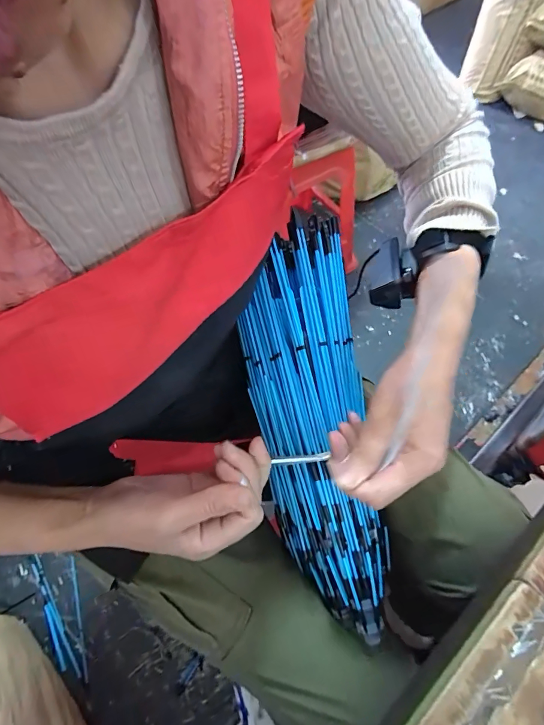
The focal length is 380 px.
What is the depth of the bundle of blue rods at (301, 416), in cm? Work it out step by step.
Opposite edges: (299, 216), (370, 643)
True span ~ 39.4 cm
Span in pixels = sqrt((370 - 299)**2 + (643 - 216)**2) = 433 px
Distance from the camera = focal length * true span / span in pixels = 380 * 39.4 / 433 = 34.6 cm
